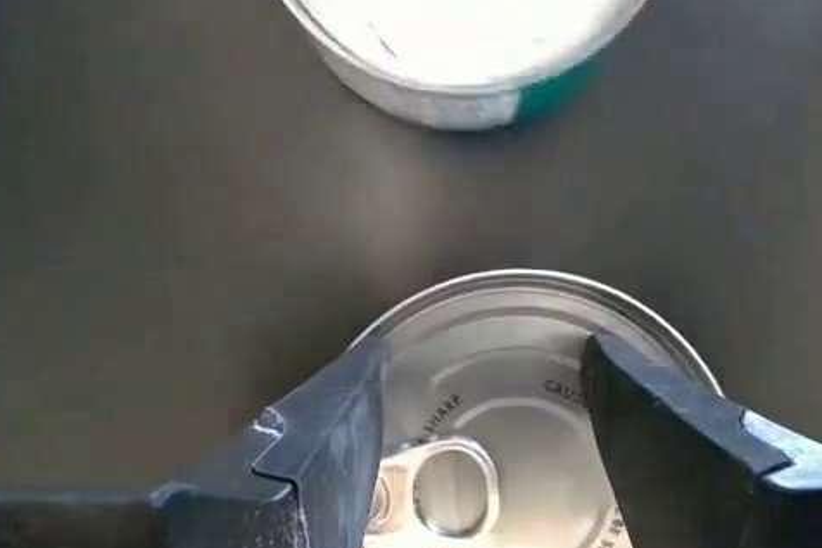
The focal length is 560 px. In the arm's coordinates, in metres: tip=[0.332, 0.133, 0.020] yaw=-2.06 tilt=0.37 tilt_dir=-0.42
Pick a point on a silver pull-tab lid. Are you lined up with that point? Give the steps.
Silver pull-tab lid: pixel (501, 458)
Going straight down, the gripper lands at: (497, 368)
Error right in the picture ≈ 0.001 m
Error up in the picture ≈ -0.020 m
Picture right, in the arm's axes = (cos(yaw), sin(yaw)) = (cos(-2.06), sin(-2.06)) = (-0.470, -0.883)
Picture up, in the arm's axes = (-sin(yaw), cos(yaw)) = (0.883, -0.470)
Move = error right × picture right + error up × picture up = 0.001 × (-0.470, -0.883) + (-0.020) × (0.883, -0.470) = (-0.018, 0.009) m
New position = tip + move = (0.332, 0.133) + (-0.018, 0.009) = (0.314, 0.142) m
Length of the move = √((-0.018)² + 0.009²) = 0.02012 m
Lined up (within 0.02 m)? 0.02012 ≥ 0.02, so no
